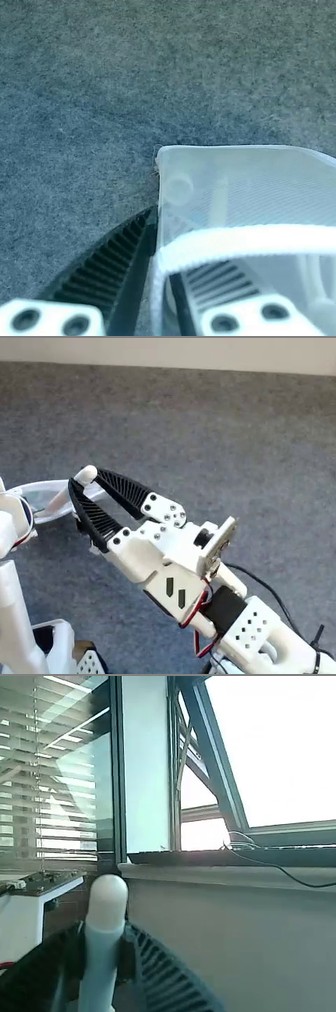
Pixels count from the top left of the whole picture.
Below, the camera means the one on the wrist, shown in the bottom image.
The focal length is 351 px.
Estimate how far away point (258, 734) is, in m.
0.890
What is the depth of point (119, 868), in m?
0.807
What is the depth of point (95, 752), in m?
0.854
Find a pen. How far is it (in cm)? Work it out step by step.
Pixel: (98, 949)
Edge pixels: (85, 961), (118, 964)
Size in pixels = √((118 − 85)² + (964 − 961)²) = 33 px
Physical size ≈ 1.2 cm
Distance from the camera = focal length × physical size ÷ size in pixels = 351 × 1.2 ÷ 33 = 12.8 cm
